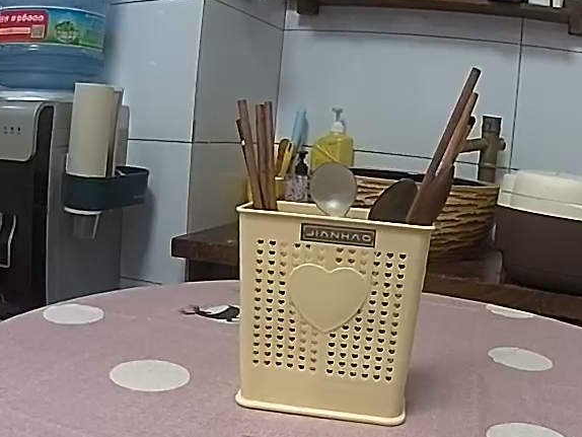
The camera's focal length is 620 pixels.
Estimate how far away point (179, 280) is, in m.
1.277
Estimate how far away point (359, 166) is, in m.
1.518
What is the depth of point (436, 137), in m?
1.454
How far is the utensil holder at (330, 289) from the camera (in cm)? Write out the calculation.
Real span: about 13.1 cm
Opposite edges: (240, 302), (414, 322)
Span in pixels = sqrt((414 - 240)^2 + (322 - 302)^2) = 175 px
Distance from the camera = focal length * real span / span in pixels = 620 * 13.1 / 175 = 46.4 cm
